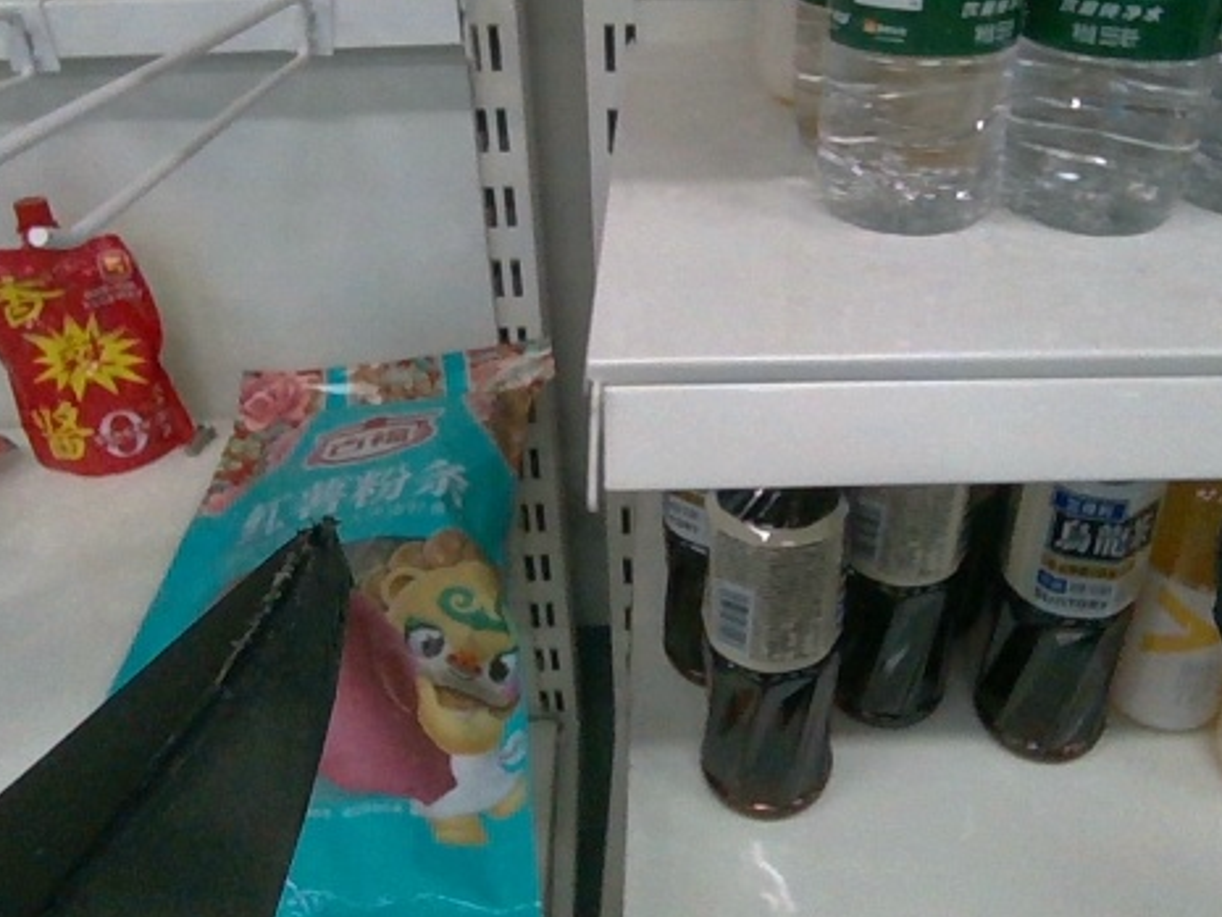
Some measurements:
If a spotlight crossed the photo starting at the right edge, would it light the red pouch before or after lighting the centre? after
Hit the red pouch from its right side, as seen in the image: would it move toward the picture's middle? no
If air were blown at the teal noodle bag at (x=419, y=844) from the outside inward toward the photo's middle, which way would the teal noodle bag at (x=419, y=844) be pushed, right or left? right
